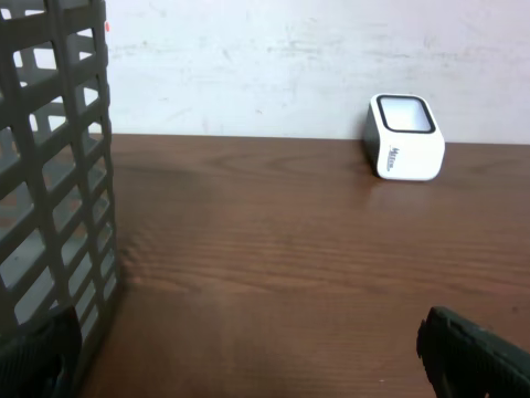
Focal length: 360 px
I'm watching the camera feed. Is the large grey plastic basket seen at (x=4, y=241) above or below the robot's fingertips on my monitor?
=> Above
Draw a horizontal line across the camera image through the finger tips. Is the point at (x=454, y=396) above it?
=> No
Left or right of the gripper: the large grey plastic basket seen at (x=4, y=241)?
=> Left
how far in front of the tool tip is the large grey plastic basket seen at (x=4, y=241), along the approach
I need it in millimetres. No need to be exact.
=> 45 mm
